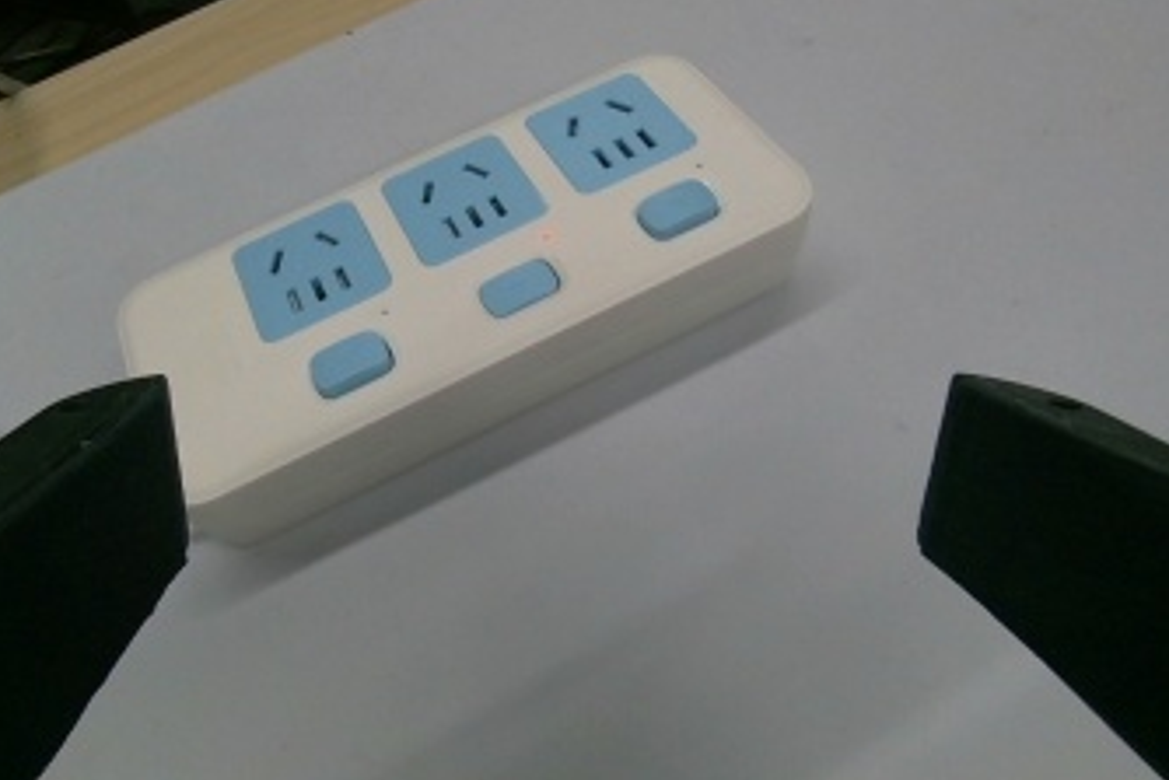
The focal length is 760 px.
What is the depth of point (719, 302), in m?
0.188
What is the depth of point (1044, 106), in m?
0.214
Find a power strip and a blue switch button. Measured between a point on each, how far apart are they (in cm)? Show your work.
Power strip: at (390, 316), depth ≈ 17.6 cm
Blue switch button: at (680, 208), depth ≈ 17.5 cm
Offset in the image plane ≈ 7.2 cm
Depth offset = 17.6 - 17.5 = 0.1 cm
Distance = √(offset in the image plane² + depth offset²) = √(7.2² + 0.1²) = 7.2 cm
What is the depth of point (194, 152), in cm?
26.4
